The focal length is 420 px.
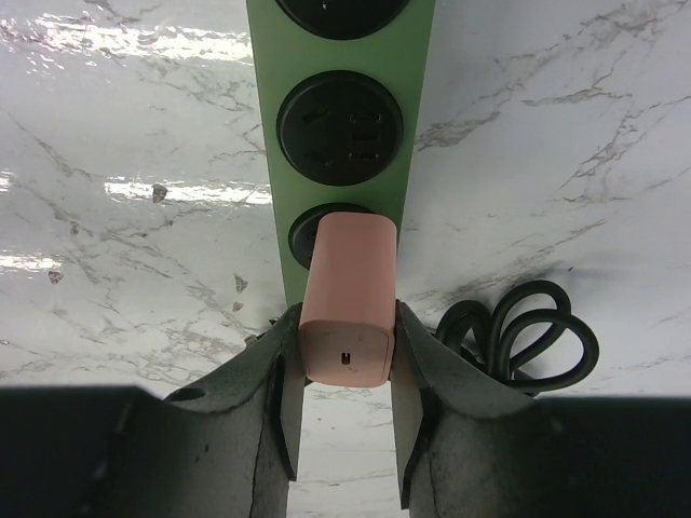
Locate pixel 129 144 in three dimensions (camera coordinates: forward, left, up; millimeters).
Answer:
(157, 83, 43)

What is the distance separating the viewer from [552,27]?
0.131 meters

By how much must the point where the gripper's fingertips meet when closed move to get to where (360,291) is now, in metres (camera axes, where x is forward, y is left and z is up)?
(-0.029, -0.004, 0.010)

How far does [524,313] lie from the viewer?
21.9 centimetres

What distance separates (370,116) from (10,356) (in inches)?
11.07

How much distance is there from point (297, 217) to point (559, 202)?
0.379 feet

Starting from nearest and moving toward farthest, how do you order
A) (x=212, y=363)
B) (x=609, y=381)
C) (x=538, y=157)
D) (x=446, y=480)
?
1. (x=446, y=480)
2. (x=538, y=157)
3. (x=212, y=363)
4. (x=609, y=381)

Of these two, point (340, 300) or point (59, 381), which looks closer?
point (340, 300)

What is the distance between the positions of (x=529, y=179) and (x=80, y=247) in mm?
202

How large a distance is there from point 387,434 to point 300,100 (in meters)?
0.324

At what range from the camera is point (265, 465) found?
8.5cm

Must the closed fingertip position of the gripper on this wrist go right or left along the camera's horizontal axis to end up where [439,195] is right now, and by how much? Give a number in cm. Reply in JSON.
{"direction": "right", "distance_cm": 3.9}

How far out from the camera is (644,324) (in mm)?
254

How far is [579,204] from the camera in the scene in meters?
0.184

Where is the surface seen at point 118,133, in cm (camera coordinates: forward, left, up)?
(15.3, 8.5, 4.7)

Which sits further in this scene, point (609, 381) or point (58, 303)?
point (609, 381)

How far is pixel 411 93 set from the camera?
0.376 feet

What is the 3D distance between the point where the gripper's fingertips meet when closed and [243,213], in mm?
68

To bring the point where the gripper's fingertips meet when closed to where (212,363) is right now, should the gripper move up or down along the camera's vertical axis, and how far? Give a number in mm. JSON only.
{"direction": "down", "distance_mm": 48}

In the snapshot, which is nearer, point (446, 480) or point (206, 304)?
point (446, 480)

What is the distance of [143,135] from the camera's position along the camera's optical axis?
0.154 meters

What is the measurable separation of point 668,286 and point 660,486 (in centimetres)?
24.9

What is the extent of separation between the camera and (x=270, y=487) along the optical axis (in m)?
0.090

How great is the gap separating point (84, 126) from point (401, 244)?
0.135 metres

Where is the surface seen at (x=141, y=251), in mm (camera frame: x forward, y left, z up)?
(198, 99, 4)

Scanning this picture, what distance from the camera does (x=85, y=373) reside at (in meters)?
0.280

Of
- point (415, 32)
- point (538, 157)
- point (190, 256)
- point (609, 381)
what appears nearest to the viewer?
point (415, 32)
